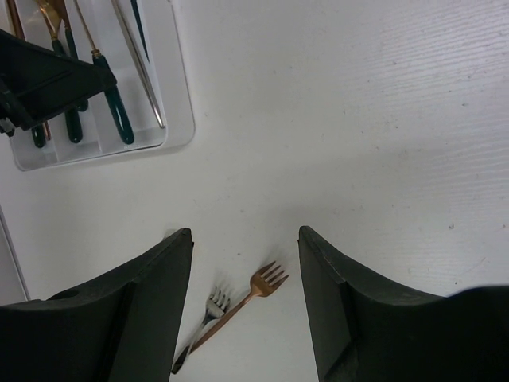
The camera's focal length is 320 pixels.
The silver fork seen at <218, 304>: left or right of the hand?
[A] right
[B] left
[B]
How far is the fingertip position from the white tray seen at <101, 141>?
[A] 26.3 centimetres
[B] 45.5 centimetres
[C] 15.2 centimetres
[A]
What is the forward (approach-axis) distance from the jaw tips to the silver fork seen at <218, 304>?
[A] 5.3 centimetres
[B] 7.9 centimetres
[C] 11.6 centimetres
[A]
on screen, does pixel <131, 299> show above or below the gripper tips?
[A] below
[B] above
[A]
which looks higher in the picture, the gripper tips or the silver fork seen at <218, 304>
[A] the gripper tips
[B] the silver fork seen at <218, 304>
[A]
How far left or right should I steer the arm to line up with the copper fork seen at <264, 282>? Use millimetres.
14 millimetres right
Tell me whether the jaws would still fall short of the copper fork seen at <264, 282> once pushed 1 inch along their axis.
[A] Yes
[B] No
[A]
